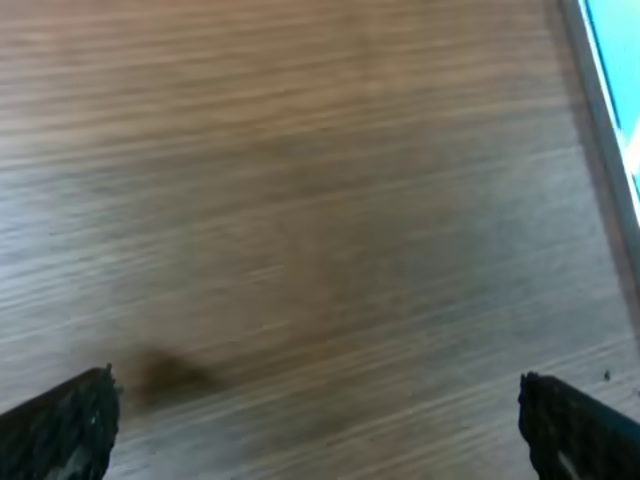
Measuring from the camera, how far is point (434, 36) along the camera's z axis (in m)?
0.127

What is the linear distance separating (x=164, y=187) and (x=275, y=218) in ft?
0.096

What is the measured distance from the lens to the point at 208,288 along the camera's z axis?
0.373 ft

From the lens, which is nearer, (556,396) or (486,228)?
(556,396)

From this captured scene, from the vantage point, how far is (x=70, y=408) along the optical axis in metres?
0.079

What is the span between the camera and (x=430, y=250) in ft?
0.415

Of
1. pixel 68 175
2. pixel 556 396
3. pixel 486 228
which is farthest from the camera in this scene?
pixel 486 228

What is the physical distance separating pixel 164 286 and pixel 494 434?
0.351 feet

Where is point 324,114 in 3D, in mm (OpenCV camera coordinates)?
(1, -35, 120)

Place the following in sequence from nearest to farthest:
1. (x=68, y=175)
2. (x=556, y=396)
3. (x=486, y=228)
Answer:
(x=556, y=396)
(x=68, y=175)
(x=486, y=228)

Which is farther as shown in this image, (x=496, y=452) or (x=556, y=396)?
(x=496, y=452)

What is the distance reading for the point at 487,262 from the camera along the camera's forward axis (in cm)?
13.1

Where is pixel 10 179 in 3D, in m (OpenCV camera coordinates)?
(-0.075, -0.015, 0.104)

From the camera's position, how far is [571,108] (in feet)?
0.448

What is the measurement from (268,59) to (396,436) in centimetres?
11.2

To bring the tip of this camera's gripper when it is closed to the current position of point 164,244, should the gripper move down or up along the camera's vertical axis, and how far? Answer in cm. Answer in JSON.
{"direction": "up", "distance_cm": 3.3}

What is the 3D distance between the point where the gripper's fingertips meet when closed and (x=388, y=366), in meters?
0.035

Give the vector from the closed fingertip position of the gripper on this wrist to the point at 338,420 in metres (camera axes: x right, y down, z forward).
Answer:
(0.004, 0.017, 0.026)

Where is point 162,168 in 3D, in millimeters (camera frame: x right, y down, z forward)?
(-40, -18, 111)

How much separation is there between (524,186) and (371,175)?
0.050 m

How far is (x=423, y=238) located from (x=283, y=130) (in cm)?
5.0

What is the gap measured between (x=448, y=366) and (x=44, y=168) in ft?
0.397

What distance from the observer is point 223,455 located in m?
0.115

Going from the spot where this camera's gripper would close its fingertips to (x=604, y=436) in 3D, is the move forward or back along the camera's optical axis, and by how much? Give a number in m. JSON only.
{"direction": "back", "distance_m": 0.025}

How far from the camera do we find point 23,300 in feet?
0.344

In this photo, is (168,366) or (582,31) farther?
(582,31)

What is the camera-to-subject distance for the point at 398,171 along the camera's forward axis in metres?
0.124
